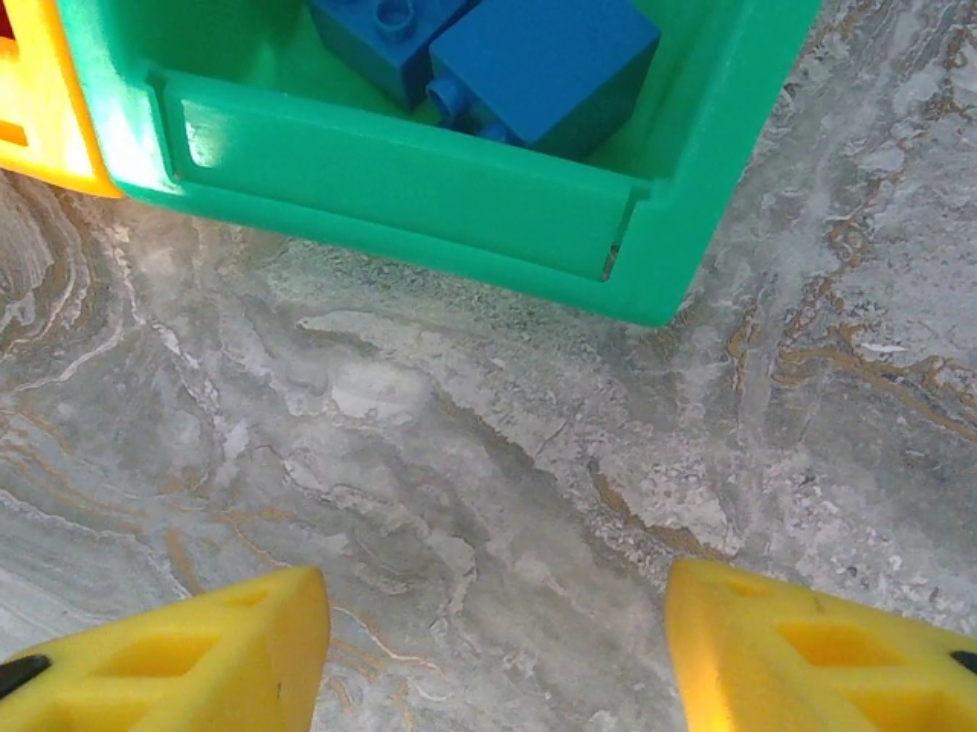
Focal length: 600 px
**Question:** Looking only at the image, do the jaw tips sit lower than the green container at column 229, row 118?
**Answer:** yes

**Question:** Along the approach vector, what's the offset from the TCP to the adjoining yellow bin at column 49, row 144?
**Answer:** 0.061 m

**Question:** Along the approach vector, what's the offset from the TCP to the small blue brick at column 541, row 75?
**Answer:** 0.067 m

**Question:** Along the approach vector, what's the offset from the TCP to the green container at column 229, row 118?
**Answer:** 0.053 m

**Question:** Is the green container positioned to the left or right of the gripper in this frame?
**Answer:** left

